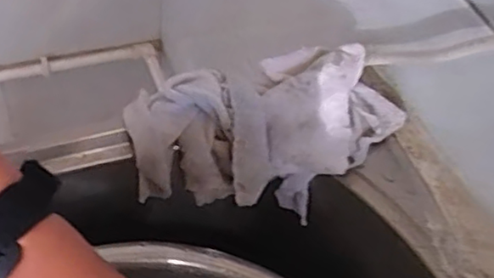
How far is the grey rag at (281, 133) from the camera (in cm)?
47.5
